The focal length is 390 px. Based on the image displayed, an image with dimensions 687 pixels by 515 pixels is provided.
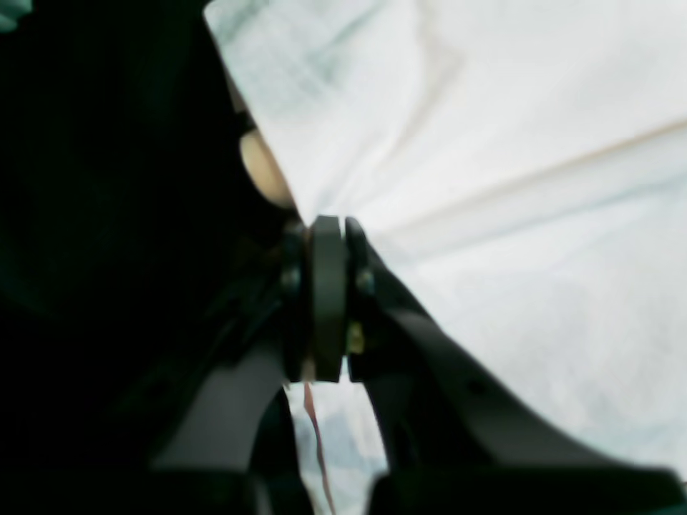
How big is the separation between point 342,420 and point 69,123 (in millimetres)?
178

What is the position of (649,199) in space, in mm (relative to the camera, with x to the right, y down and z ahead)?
(119, -23, 157)

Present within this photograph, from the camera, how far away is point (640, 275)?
0.159 m

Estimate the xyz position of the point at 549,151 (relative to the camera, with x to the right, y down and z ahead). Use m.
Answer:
(0.079, -0.041, 0.154)

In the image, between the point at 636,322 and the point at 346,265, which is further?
the point at 636,322

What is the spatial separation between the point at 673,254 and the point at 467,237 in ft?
0.265

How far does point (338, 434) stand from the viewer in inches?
6.75

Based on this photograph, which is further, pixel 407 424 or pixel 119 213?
pixel 119 213

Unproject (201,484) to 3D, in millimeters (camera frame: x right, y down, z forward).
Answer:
(-15, 23, 39)

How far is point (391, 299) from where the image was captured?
8.6 centimetres

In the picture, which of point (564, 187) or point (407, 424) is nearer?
point (407, 424)

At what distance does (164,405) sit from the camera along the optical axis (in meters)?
0.058

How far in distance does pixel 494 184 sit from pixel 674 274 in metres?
0.079

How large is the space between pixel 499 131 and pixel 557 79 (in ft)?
0.096

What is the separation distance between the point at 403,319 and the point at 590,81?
0.135 metres

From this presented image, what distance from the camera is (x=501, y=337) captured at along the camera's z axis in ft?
0.524

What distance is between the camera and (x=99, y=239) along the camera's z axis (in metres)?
0.163

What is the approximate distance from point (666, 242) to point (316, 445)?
16.5 centimetres

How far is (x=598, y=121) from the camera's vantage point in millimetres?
154

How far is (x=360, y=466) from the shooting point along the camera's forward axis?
0.564 ft

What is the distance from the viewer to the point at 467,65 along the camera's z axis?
149mm
